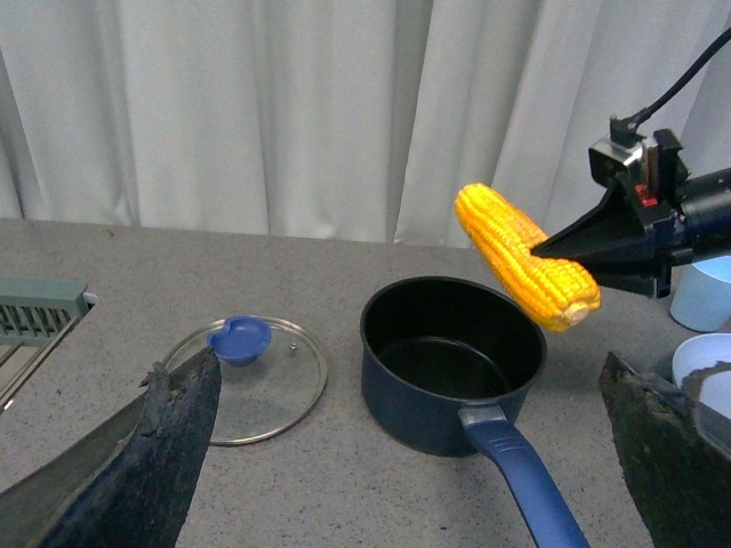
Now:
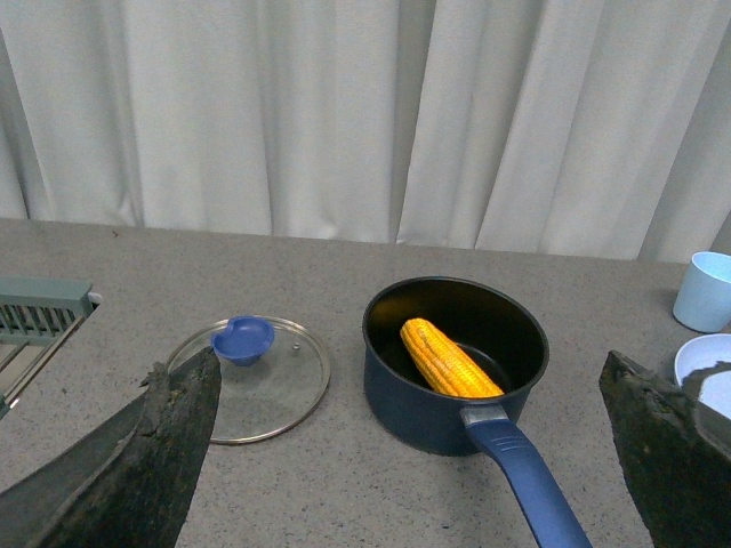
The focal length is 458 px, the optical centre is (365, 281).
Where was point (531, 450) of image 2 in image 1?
[529, 450]
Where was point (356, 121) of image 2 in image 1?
[354, 120]
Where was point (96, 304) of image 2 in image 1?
[91, 304]
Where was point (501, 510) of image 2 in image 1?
[500, 511]
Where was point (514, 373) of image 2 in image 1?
[512, 374]
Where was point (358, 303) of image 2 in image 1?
[355, 302]
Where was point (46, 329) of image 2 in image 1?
[40, 329]
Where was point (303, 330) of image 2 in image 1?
[300, 330]
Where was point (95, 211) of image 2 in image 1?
[91, 211]
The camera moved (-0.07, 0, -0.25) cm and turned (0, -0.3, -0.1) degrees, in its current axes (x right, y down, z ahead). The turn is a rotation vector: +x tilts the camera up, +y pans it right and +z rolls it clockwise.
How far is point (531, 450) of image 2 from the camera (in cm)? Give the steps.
Same point in image 1: (529, 450)
Lens distortion: small
Without the rotation = (529, 450) rotated by (0, 0.3, 0.1) degrees = (531, 451)
Disparity in y = 451 - 450 = 1 px, too small to triangulate
Depth by eye ≈ 30.9 cm
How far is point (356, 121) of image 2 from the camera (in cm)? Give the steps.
Same point in image 1: (354, 120)
Lens distortion: small
Without the rotation = (354, 120) rotated by (0, 0.3, 0.1) degrees = (357, 120)
Disparity in x = 357 - 356 = 1 px, too small to triangulate
Depth by eye ≈ 60.7 cm
